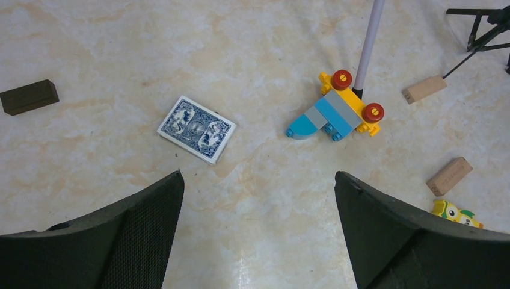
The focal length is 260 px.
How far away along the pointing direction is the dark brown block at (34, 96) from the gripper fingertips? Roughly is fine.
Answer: 19 centimeters.
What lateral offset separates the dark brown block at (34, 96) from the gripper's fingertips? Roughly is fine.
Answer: 30 centimeters left.
